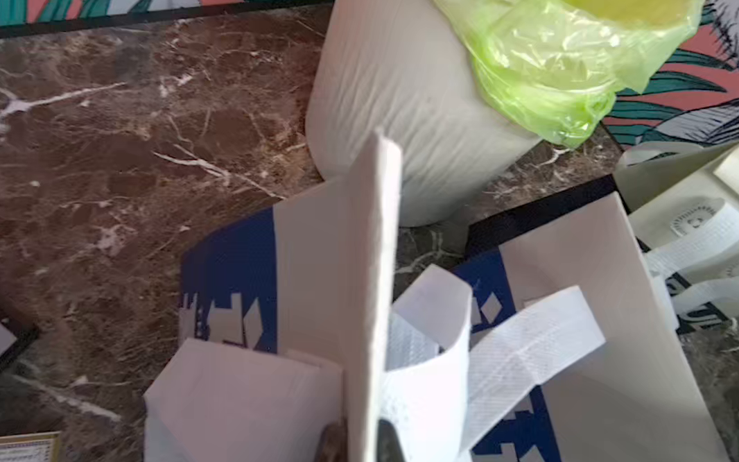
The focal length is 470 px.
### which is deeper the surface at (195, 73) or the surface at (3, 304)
Depth comparison of the surface at (195, 73) and the surface at (3, 304): the farther is the surface at (195, 73).

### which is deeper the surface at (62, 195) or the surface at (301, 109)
Depth comparison of the surface at (62, 195) and the surface at (301, 109): the farther is the surface at (301, 109).

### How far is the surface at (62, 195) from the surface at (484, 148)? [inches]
The segment joining the surface at (62, 195) and the surface at (484, 148) has a length of 14.9 inches.

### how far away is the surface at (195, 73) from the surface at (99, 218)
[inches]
Measured in 3D, the distance from the surface at (99, 218) to the surface at (195, 73) is 7.7 inches.

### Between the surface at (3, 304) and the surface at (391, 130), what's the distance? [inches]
Measured point to point, the surface at (3, 304) and the surface at (391, 130) are 12.7 inches apart.

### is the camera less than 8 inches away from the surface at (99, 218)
No.

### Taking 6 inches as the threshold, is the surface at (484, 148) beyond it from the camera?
Yes.

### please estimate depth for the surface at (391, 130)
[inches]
Along the camera's viewing axis, the surface at (391, 130) is 15.7 inches out.

